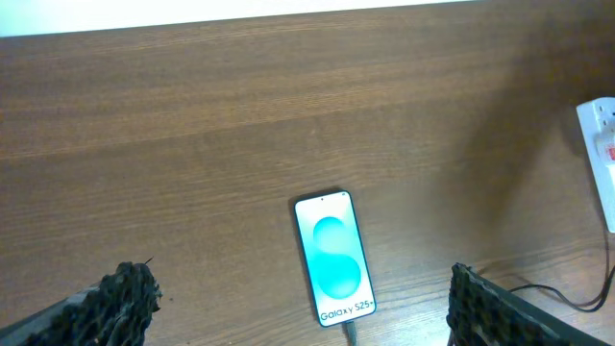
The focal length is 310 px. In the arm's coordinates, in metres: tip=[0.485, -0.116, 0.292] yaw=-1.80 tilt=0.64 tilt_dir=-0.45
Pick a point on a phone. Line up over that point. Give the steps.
Phone: pixel (342, 291)
Going straight down, the gripper lands at: (267, 240)
Gap right in the picture: about 0.093 m
Gap up in the picture: about -0.061 m
Picture right, in the arm's axes = (cos(yaw), sin(yaw)) = (cos(-1.80), sin(-1.80)) = (-0.227, -0.974)
Picture up, in the arm's axes = (-sin(yaw), cos(yaw)) = (0.974, -0.227)
Move = gap right * picture right + gap up * picture up = 0.093 * (-0.227, -0.974) + (-0.061) * (0.974, -0.227) = (-0.081, -0.077) m
Goal = tip + move = (0.485, -0.116) + (-0.081, -0.077) = (0.404, -0.193) m
Length of the move = sqrt((-0.081)^2 + (-0.077)^2) = 0.112 m
Already lined up (within 0.02 m)? 0.112 >= 0.02, so no
